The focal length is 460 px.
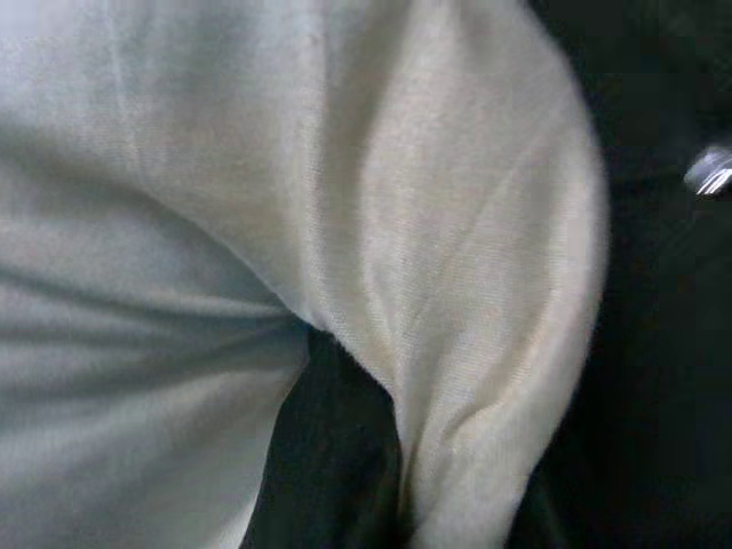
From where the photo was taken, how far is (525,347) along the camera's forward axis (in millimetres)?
62

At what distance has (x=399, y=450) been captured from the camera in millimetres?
64

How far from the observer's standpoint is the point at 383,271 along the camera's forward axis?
68 millimetres

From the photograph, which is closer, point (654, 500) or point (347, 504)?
point (347, 504)

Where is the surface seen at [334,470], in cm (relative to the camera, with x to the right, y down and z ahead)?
(-0.4, 2.7, 6.3)

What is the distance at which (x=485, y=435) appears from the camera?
0.060 metres

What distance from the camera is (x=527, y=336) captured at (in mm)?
62

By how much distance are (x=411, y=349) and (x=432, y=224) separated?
18 millimetres

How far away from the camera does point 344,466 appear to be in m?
0.063

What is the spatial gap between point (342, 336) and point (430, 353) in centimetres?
1.4

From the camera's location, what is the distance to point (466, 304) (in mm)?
64

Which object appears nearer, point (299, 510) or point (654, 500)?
point (299, 510)

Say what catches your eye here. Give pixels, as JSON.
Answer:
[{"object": "fabric", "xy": [458, 228]}]

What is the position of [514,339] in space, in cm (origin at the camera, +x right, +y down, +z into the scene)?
(2.0, 0.9, 6.2)

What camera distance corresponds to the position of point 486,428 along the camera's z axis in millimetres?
60
